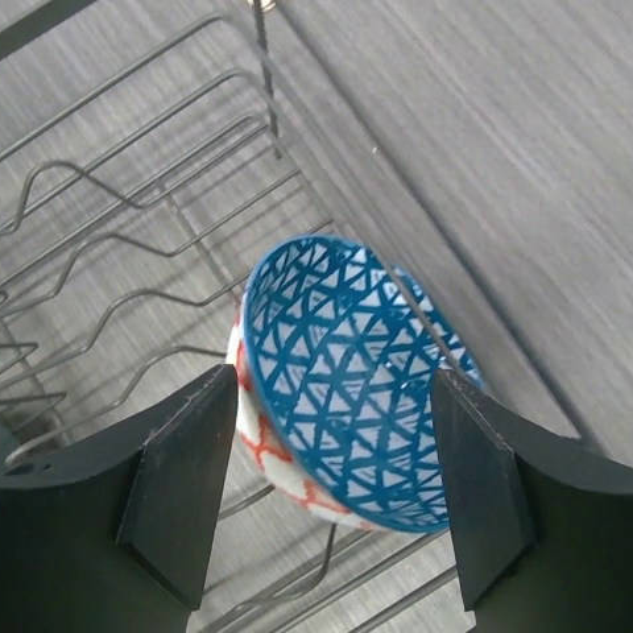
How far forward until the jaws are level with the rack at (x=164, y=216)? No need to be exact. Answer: 6 inches
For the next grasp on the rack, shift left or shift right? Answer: left
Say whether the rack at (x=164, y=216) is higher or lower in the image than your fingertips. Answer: higher
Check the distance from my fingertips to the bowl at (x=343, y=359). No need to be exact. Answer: 3 inches
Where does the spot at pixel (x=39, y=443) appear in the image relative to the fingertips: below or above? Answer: below
